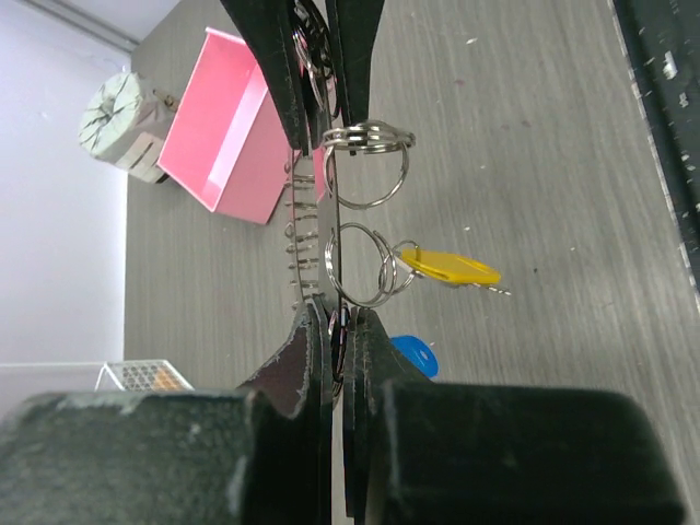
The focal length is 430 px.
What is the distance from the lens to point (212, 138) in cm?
54.0

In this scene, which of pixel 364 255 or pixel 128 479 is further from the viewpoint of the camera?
pixel 364 255

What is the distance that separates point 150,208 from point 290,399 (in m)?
0.671

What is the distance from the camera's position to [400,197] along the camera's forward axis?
0.376 meters

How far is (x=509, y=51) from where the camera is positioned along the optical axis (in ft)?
1.086

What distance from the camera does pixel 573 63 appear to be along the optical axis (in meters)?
0.300

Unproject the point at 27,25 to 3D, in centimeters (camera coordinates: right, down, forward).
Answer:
(-52.1, -38.6, 68.7)

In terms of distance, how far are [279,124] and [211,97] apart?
0.146 meters

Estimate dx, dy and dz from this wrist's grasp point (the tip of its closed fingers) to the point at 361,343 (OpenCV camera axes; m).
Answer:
(0.006, 0.001, -0.042)

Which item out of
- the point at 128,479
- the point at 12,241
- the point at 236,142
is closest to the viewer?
the point at 128,479

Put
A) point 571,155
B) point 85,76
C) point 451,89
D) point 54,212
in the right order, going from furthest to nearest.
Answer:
point 85,76, point 54,212, point 451,89, point 571,155

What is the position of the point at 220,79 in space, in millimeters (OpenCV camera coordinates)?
(-156, -222, 510)

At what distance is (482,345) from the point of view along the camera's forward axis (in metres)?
0.314

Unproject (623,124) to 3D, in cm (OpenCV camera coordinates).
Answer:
(17.7, -9.1, 27.6)

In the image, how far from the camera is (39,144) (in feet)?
2.158

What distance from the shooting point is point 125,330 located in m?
0.662

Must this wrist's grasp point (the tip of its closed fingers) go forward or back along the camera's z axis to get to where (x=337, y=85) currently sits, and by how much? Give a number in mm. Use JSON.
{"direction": "back", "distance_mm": 31}

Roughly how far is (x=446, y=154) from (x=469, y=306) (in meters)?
0.126

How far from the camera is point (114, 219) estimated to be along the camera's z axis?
2.358 ft

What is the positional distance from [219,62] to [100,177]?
1.176ft

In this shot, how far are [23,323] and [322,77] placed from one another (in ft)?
2.171

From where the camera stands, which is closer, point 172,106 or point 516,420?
point 516,420

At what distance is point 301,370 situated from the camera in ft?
0.293

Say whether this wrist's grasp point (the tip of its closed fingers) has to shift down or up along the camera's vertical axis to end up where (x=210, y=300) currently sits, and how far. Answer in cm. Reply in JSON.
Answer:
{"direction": "down", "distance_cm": 2.6}

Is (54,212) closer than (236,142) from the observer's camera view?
No

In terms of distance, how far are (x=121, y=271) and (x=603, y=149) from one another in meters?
0.688

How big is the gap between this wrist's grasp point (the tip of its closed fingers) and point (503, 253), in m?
0.203
